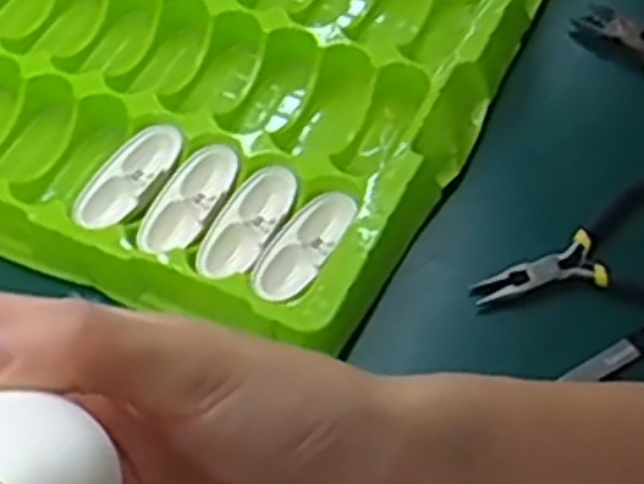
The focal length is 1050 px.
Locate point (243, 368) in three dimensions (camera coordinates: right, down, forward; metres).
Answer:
(-0.016, 0.027, 0.222)

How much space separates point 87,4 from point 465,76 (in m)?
0.210

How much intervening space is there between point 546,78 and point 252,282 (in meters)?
0.246

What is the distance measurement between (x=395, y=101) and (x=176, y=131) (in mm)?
107

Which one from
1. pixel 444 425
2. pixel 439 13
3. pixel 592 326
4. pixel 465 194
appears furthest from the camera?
pixel 465 194

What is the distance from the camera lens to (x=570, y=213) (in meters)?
0.638

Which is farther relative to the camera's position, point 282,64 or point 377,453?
point 282,64

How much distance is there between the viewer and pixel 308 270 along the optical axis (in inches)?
18.05

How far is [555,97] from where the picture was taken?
602 mm

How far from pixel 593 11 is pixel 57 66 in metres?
0.278

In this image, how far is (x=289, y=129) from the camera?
52.3cm

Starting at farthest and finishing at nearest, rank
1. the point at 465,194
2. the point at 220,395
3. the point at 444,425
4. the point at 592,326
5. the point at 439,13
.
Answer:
the point at 465,194 > the point at 439,13 > the point at 592,326 > the point at 444,425 > the point at 220,395

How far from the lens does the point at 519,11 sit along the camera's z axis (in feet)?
1.754

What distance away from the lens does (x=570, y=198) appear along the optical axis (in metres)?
0.631

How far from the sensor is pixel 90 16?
574 millimetres

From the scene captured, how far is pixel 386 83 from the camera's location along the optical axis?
512mm

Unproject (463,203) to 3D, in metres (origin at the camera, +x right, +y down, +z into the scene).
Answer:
(0.093, -0.026, 0.686)

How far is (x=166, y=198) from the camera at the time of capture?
490 mm

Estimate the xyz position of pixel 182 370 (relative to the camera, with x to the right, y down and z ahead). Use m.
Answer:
(-0.028, 0.026, 0.213)

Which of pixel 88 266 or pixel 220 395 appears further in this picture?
pixel 88 266

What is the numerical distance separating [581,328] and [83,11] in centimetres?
31.4

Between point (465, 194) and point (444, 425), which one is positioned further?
point (465, 194)

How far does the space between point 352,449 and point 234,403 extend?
3.0 centimetres
